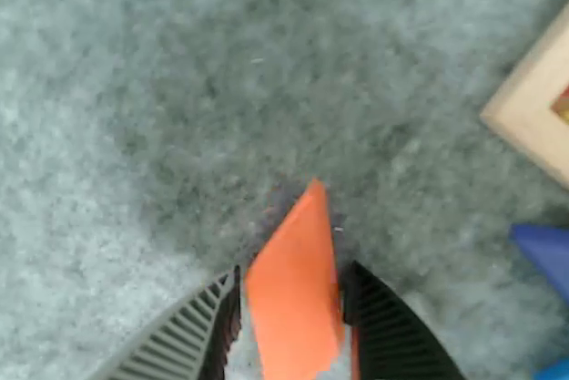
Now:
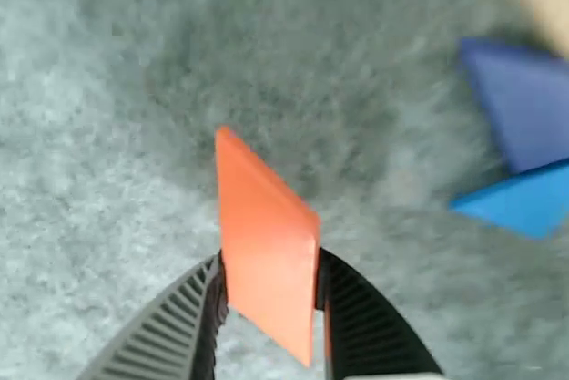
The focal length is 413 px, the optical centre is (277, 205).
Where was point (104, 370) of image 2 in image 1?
on the gripper
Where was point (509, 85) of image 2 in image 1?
out of view
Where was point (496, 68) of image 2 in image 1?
[556, 252]
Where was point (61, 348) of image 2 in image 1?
out of view
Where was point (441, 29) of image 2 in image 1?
[490, 217]
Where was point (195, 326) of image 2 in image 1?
on the gripper
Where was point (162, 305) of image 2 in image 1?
on the gripper
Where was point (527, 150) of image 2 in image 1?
out of view
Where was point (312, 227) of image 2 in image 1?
moved
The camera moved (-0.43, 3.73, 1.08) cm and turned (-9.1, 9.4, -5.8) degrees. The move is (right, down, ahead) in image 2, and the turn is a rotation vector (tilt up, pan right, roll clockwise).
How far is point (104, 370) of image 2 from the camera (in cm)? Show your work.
Match in image 1: it moves with the camera, so can't triangulate
Depth ≈ 8.1 cm
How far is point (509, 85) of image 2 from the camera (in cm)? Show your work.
Match in image 1: out of view, so can't triangulate
Depth ≈ 11.4 cm
